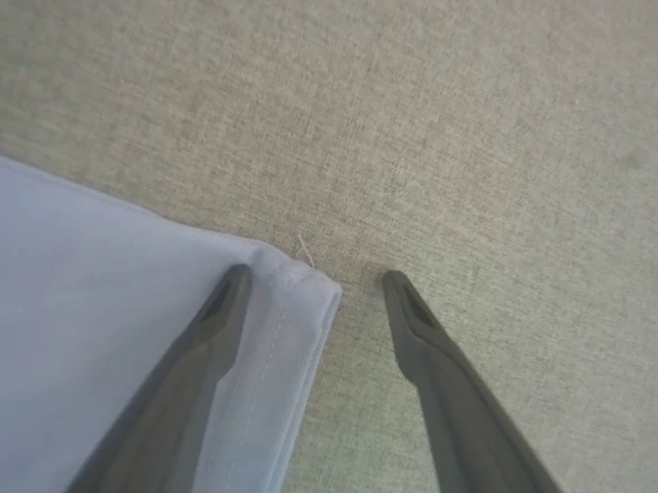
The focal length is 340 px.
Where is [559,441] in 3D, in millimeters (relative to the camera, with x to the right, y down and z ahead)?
(91, 77, 137)

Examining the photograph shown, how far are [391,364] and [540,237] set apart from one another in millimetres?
71

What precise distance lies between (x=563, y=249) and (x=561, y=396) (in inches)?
2.26

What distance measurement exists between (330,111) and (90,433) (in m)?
0.109

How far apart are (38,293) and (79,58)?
59 millimetres

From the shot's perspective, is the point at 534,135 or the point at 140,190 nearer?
the point at 140,190

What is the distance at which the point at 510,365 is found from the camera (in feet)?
0.411

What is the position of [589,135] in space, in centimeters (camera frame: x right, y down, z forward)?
(9.8, -4.2, 13.2)

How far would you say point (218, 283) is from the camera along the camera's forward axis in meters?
0.088

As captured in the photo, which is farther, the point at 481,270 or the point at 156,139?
the point at 481,270

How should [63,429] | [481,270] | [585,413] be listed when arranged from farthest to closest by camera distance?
[585,413]
[481,270]
[63,429]

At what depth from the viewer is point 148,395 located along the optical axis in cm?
6.0

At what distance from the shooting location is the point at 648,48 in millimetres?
144

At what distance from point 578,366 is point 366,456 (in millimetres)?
92

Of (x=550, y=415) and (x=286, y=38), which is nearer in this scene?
(x=286, y=38)

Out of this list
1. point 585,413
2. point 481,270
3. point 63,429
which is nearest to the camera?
point 63,429

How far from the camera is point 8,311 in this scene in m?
0.075

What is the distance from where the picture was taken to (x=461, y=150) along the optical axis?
0.372ft

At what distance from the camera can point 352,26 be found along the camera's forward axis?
0.326 ft

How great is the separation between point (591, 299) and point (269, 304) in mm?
125

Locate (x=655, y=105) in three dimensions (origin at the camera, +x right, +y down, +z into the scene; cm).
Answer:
(13.7, -5.9, 14.5)

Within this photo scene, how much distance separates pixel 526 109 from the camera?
0.398ft

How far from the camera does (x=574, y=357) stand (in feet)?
0.446
